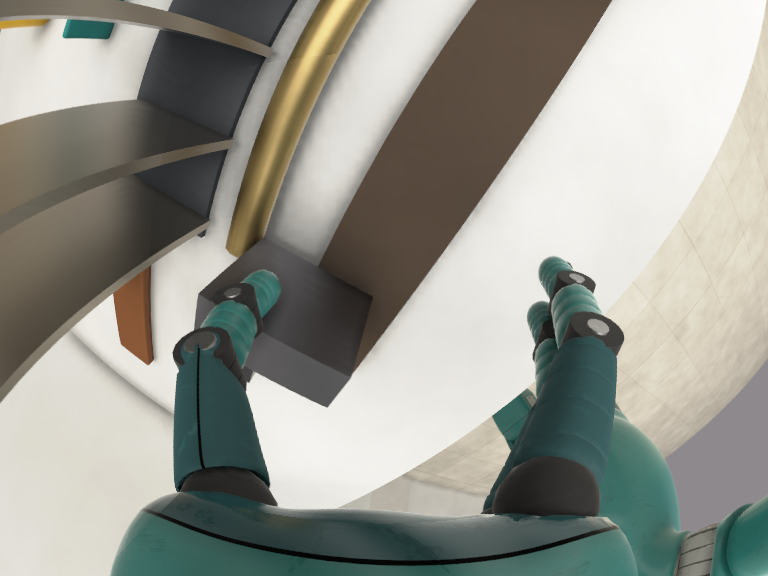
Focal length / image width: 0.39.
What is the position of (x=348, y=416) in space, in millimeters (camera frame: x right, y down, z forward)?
(-35, 127, 276)

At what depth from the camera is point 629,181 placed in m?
0.138

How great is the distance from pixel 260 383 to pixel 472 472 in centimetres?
240.4

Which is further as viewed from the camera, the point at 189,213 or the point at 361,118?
the point at 189,213

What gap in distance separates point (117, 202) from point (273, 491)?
1.766 feet

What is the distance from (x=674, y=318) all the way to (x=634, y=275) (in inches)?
70.71

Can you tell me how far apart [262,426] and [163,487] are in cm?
19.2

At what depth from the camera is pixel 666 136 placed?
116 mm

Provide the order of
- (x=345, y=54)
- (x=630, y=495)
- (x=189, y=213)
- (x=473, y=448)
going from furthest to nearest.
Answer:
(x=473, y=448) → (x=630, y=495) → (x=189, y=213) → (x=345, y=54)

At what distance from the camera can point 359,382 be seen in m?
0.248

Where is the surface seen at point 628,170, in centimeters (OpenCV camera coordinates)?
(15.5, -7.4, 13.5)

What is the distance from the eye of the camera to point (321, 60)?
115mm

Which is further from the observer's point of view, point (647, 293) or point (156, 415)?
point (647, 293)

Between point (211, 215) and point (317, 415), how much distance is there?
214mm

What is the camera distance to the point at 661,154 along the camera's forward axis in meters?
0.123

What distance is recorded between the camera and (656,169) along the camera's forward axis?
0.129 m

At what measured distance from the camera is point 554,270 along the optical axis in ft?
0.350

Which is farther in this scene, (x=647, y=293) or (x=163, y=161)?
(x=647, y=293)

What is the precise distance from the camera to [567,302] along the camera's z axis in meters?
0.084

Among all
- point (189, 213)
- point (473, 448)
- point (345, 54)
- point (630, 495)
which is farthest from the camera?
point (473, 448)

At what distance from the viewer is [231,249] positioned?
170 millimetres

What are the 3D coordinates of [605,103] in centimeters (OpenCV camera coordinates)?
(13.0, -10.8, 11.8)

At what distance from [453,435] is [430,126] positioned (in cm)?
27.6
